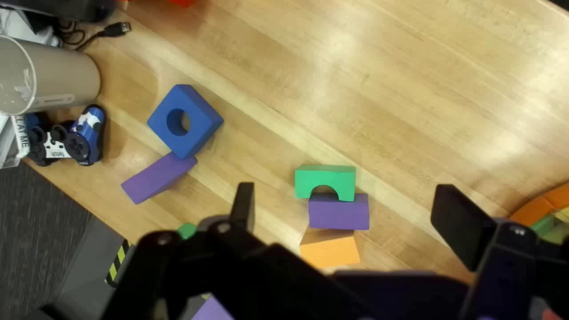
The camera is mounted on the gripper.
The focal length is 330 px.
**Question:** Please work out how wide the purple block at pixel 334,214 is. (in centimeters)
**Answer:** roughly 3.8 centimeters

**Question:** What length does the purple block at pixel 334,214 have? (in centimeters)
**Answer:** roughly 7.8 centimeters

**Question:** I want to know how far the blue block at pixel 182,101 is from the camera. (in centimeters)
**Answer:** roughly 44.8 centimeters

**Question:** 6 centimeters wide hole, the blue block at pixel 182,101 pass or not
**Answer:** no

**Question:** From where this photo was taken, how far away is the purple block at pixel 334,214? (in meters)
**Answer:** roughly 0.425 meters

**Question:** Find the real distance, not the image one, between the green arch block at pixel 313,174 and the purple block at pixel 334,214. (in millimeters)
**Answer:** roughly 58 millimeters

